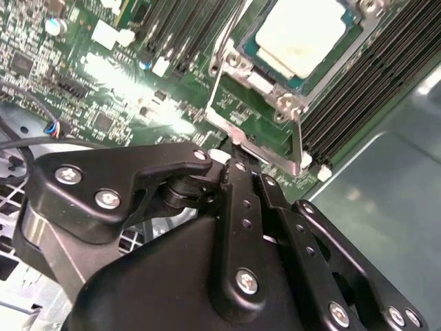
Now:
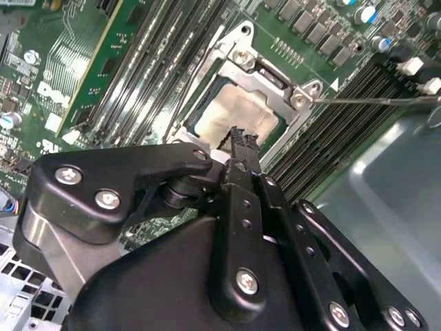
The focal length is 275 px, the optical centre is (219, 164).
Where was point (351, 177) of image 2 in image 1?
[416, 100]
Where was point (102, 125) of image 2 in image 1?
[154, 34]
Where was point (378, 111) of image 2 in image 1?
out of view
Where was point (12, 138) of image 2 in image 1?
[54, 51]
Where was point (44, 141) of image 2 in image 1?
[89, 55]
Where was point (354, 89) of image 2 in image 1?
out of view
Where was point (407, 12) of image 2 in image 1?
out of view
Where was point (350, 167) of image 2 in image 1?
[413, 91]
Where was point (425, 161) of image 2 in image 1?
out of view
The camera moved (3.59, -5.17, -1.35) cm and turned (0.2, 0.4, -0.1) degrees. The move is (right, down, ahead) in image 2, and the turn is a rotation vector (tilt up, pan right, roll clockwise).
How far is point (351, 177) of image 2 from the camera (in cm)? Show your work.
Same point in image 1: (416, 100)
Lens distortion: small
Corrected for the turn = (416, 100) rotated by (-0.2, -0.4, 0.1) degrees = (413, 102)
Parallax in y = 102 - 177 = -75 px
Pixels from centre = 102 - 164 = -62 px
Depth = (focal length * move down - pixels from centre * move ahead) / parallax = (275 * (-5.17) - (-62) * (-1.35)) / (-75) = (-1421.75 - 83.7) / (-75) = -1505.45 / (-75) = 20.1 cm
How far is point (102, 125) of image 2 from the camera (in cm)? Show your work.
Same point in image 1: (154, 34)
Lens distortion: small
Corrected for the turn = (154, 34) rotated by (-0.2, -0.4, 0.1) degrees = (152, 35)
Parallax in y = 35 - 125 = -90 px
Pixels from centre = 35 - 164 = -129 px
Depth = (focal length * move down - pixels from centre * move ahead) / parallax = (275 * (-5.17) - (-129) * (-1.35)) / (-90) = (-1421.75 - 174.15) / (-90) = -1595.9 / (-90) = 17.7 cm
